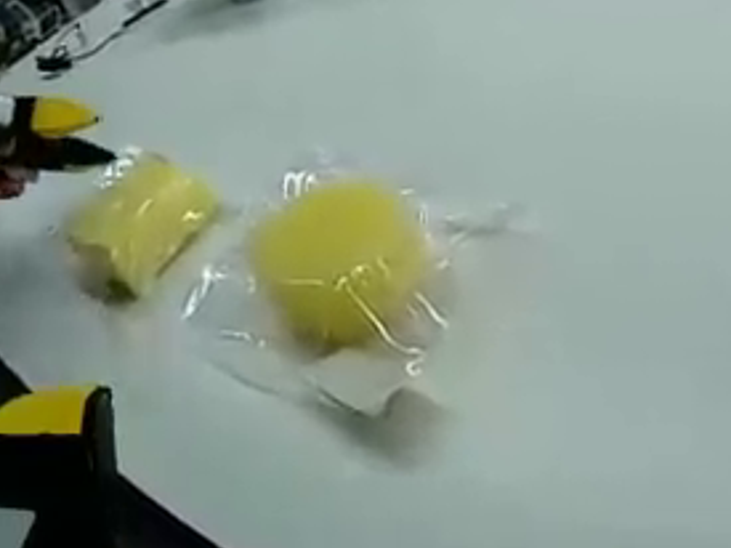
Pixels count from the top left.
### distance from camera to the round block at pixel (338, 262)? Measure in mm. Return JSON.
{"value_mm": 244}

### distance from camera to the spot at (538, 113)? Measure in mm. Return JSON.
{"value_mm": 332}

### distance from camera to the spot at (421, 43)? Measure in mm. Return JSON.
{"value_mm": 461}

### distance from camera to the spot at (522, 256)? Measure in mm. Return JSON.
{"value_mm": 260}

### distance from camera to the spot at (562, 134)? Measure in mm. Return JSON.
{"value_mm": 309}

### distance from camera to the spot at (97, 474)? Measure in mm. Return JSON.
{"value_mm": 83}

